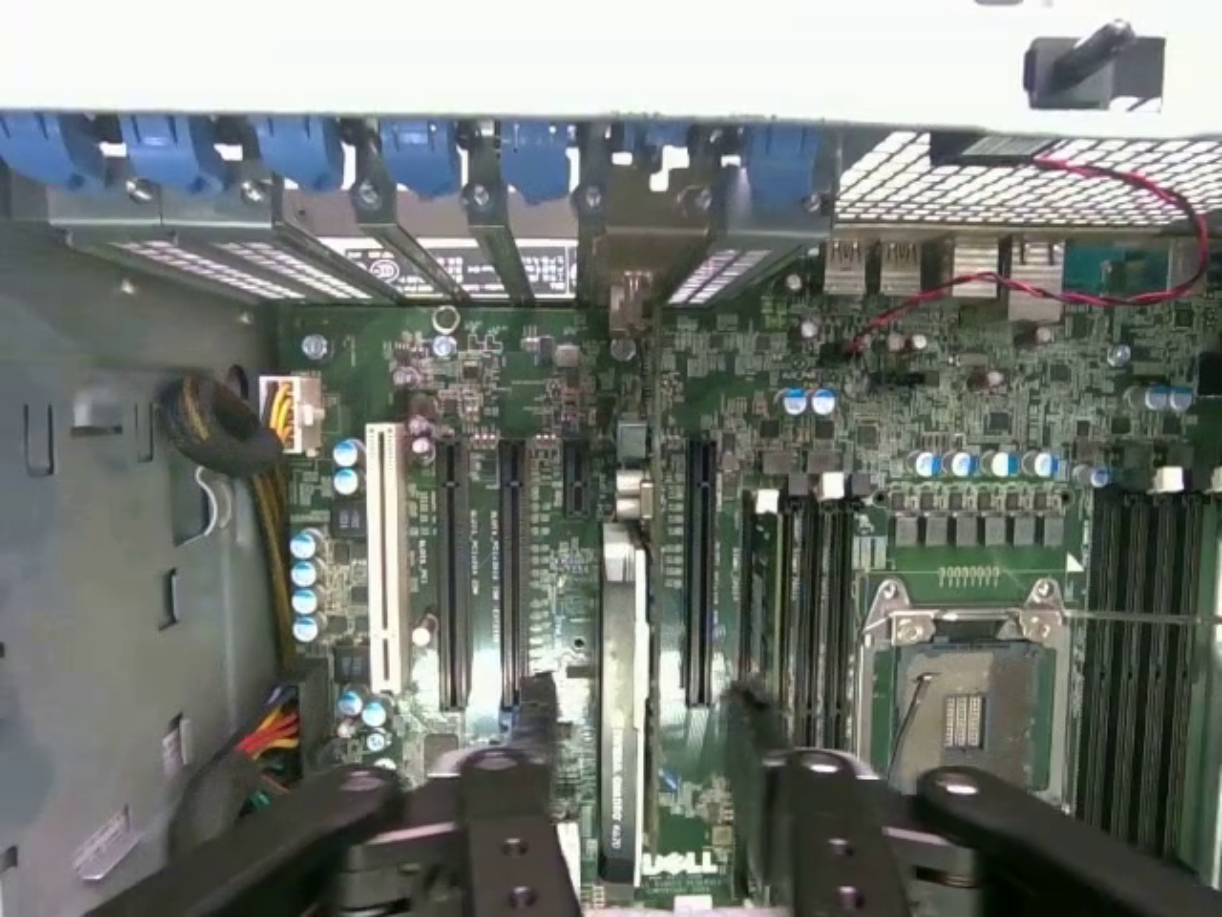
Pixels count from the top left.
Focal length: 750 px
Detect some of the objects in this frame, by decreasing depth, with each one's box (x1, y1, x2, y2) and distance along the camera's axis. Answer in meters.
1. black expansion slot: [1075, 489, 1214, 856]; 0.259 m
2. black expansion slot: [781, 501, 853, 749]; 0.256 m
3. green motherboard: [279, 269, 1222, 907]; 0.256 m
4. black memory slot: [684, 439, 716, 707]; 0.250 m
5. black memory slot: [498, 441, 529, 709]; 0.246 m
6. black memory slot: [435, 439, 472, 711]; 0.243 m
7. blue silver capacitor: [290, 588, 319, 615]; 0.241 m
8. blue silver capacitor: [290, 560, 319, 588]; 0.241 m
9. blue silver capacitor: [288, 529, 323, 560]; 0.240 m
10. blue silver capacitor: [332, 468, 361, 497]; 0.240 m
11. blue silver capacitor: [332, 437, 365, 468]; 0.239 m
12. white expansion slot: [365, 424, 411, 695]; 0.237 m
13. black cable bundle: [158, 374, 283, 478]; 0.183 m
14. blue plastic clip: [741, 126, 817, 210]; 0.126 m
15. blue plastic clip: [500, 120, 571, 204]; 0.126 m
16. blue plastic clip: [380, 120, 460, 199]; 0.124 m
17. blue plastic clip: [252, 117, 344, 193]; 0.123 m
18. blue plastic clip: [120, 115, 225, 195]; 0.122 m
19. blue plastic clip: [0, 113, 105, 193]; 0.120 m

